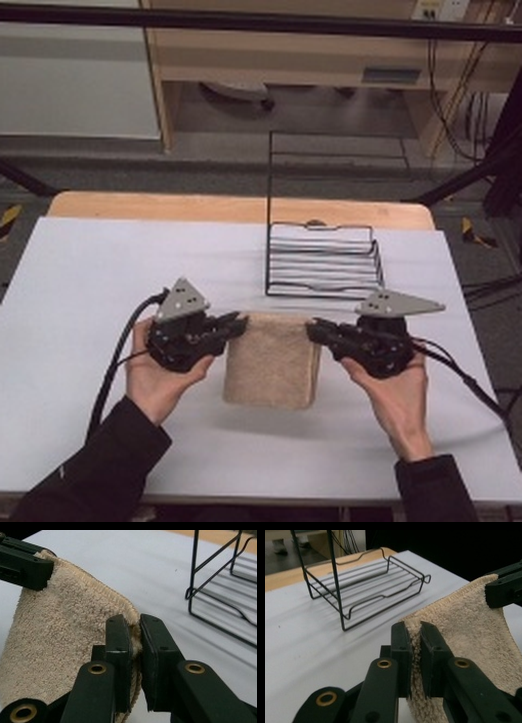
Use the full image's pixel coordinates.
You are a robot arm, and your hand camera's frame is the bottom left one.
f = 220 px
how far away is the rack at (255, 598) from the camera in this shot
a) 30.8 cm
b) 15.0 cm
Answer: a
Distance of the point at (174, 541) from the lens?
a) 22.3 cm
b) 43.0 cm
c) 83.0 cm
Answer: b
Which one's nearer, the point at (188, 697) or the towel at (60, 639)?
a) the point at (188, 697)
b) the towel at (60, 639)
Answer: a
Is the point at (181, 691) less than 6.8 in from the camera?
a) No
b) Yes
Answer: b
